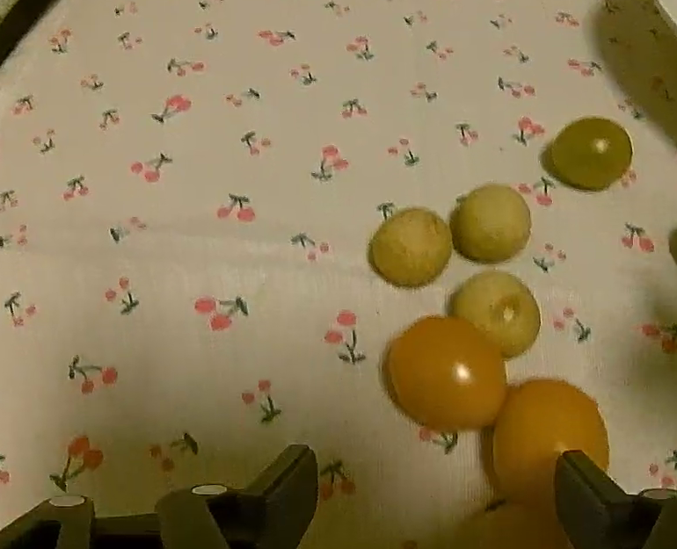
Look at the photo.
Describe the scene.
Several small round fruit-like items lie on a pale cloth printed with red cherries. Some are shiny orange, some are dull yellowish, and one near the upper right is glossy green. Dark gripper fingers show at the bottom of the view.
The cherry-print cloth located at (192, 169) is how far from the dull green fruit located at (593, 153)? Give it in centimeters. Roughly is fine. Write numbers in words.
Fifteen centimetres.
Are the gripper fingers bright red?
No, they're dark, nearly black.
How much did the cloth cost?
The photo doesn't show what the cloth cost.
depth of the cherry-print cloth located at (192, 169)
Give it in centimeters. Roughly is fine. Write numbers in words.
Twenty-four centimetres.
Of the dull green fruit located at (593, 153) and the surface at (507, 389), which one is farther from the camera?
The dull green fruit located at (593, 153).
